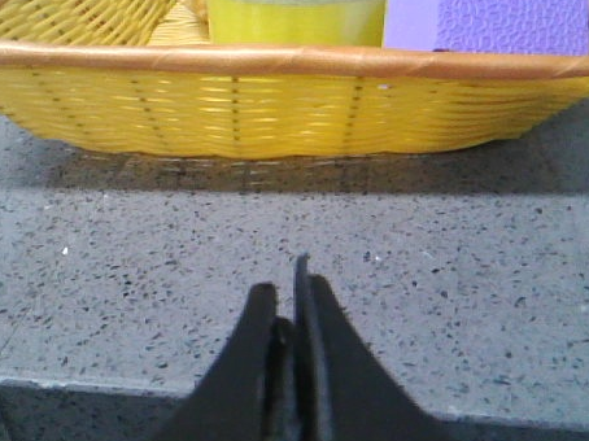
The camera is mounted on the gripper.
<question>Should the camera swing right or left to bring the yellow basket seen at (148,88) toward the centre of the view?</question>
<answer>left</answer>
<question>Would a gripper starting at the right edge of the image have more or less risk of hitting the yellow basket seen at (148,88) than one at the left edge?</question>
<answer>less</answer>
